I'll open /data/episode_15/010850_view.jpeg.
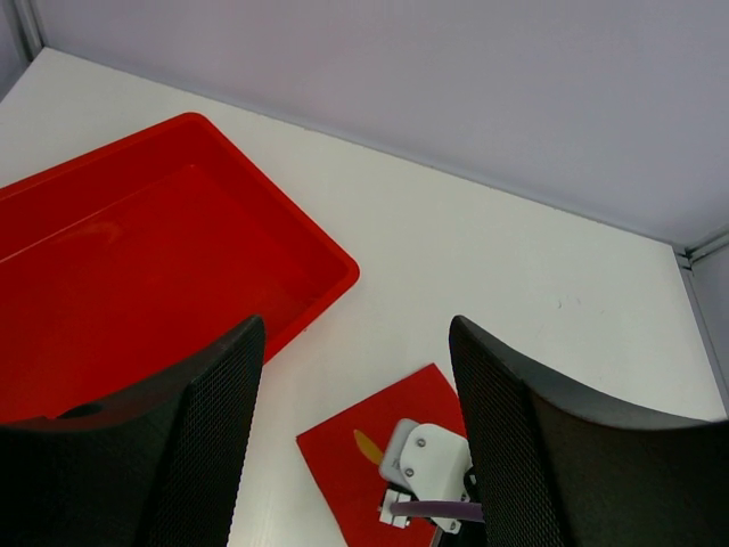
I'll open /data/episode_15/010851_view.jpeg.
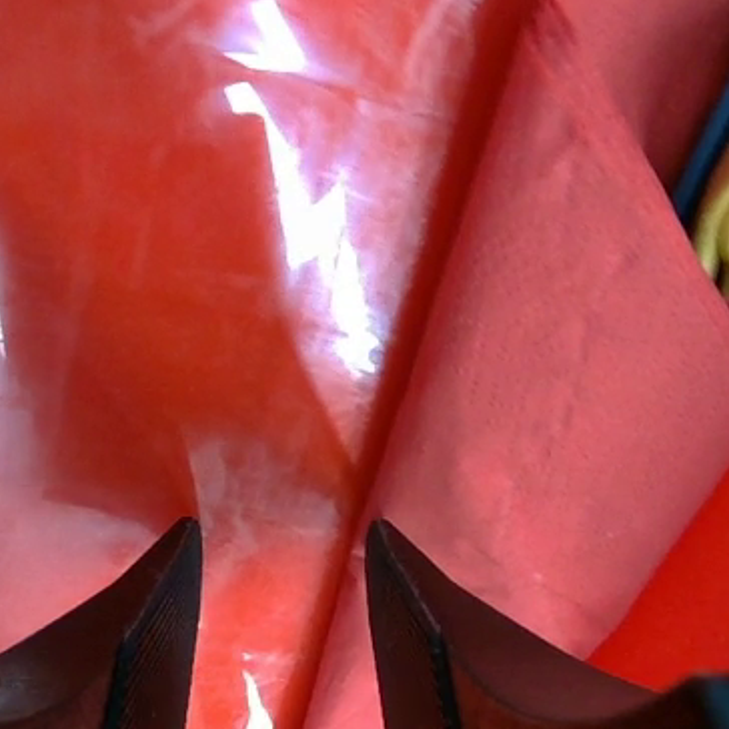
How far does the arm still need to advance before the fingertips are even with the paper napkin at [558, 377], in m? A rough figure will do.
In the pointing direction, the distance still to close between the jaws and the paper napkin at [558, 377] is 0.01 m.
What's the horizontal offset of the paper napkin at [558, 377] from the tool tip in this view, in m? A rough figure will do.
To line the gripper up with the paper napkin at [558, 377], it needs to move 0.05 m right.
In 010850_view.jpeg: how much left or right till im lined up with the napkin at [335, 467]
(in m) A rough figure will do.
To line the gripper up with the napkin at [335, 467], it needs to move 0.03 m left.
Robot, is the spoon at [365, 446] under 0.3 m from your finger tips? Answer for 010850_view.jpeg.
no
